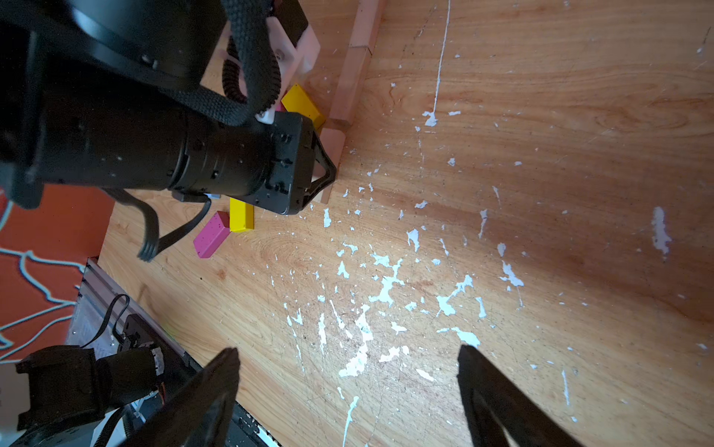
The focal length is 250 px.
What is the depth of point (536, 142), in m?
0.201
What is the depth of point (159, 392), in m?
0.345
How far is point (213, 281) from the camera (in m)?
0.345
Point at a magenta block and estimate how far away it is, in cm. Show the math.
Position in the image: (214, 233)
Edge pixels: (197, 254), (229, 215)
Size in the image = sqrt((229 - 197)**2 + (254 - 215)**2) = 50 px
Physical size ~ 6.8 cm
Depth = focal length * physical size / size in the image = 250 * 6.8 / 50 = 34.0 cm
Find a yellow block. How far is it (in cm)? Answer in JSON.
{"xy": [241, 210], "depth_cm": 31.9}
